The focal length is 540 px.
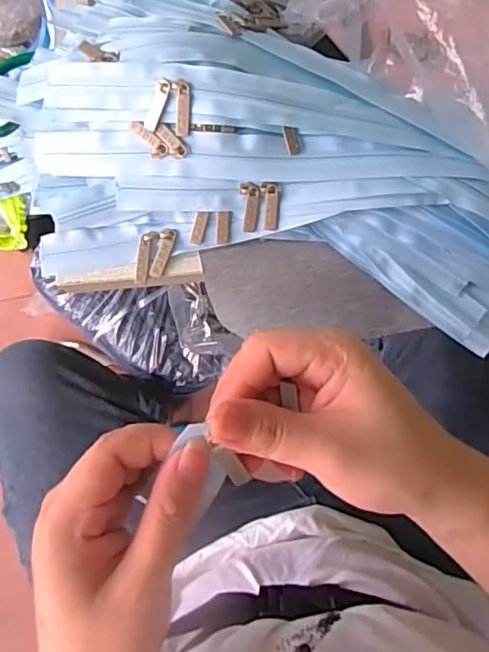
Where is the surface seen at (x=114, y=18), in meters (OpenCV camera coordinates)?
(-0.107, -0.255, 0.402)

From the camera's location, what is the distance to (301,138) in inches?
14.73

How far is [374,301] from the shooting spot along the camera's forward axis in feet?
1.412

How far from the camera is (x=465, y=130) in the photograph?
0.363 metres

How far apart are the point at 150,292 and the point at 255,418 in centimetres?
82.0

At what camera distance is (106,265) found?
0.408 meters

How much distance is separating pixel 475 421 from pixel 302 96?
41.3cm

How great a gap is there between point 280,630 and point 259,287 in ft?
0.727

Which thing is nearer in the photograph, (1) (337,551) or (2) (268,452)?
(2) (268,452)

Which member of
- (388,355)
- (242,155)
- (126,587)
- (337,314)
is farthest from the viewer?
(388,355)

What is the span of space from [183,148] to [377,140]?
0.461ft

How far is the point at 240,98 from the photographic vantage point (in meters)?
0.355

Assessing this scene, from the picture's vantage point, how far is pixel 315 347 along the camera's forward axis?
279mm

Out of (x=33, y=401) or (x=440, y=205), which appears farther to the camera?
(x=33, y=401)

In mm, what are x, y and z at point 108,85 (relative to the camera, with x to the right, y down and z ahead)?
(-100, -178, 367)

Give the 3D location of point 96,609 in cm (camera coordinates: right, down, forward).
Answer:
(-6.5, 11.7, 25.9)

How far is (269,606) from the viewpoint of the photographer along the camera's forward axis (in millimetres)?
420

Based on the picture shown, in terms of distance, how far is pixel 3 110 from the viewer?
401 mm

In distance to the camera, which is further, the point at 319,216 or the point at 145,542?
the point at 319,216

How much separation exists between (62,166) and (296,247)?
0.196 metres

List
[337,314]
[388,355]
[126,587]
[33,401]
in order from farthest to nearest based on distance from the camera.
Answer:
[388,355], [33,401], [337,314], [126,587]

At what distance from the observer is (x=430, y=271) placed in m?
0.404

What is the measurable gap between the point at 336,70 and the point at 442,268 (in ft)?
0.555
